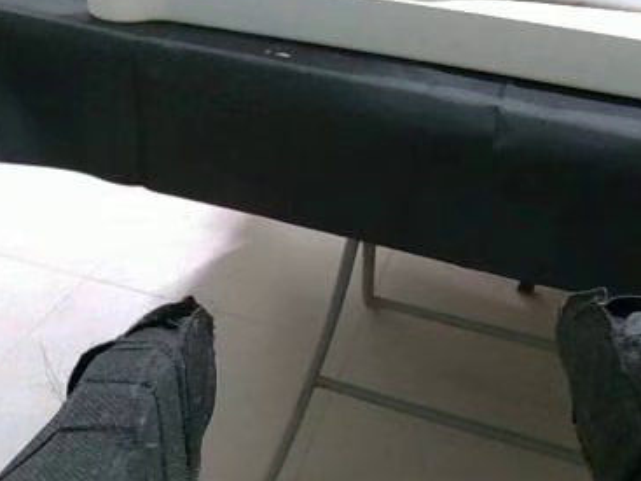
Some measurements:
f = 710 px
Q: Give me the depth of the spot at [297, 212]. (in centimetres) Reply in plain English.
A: The distance between the lens and the spot at [297, 212] is 44.7cm.
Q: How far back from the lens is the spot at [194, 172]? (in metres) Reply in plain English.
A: The range from the camera to the spot at [194, 172] is 0.465m.
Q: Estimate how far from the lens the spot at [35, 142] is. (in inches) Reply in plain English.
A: From the viewpoint of this photo, the spot at [35, 142] is 19.8in away.
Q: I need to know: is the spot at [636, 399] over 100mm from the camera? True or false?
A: False.
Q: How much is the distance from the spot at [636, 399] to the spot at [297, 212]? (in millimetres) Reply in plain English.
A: The spot at [636, 399] and the spot at [297, 212] are 374mm apart.
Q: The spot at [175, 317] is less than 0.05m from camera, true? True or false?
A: False.
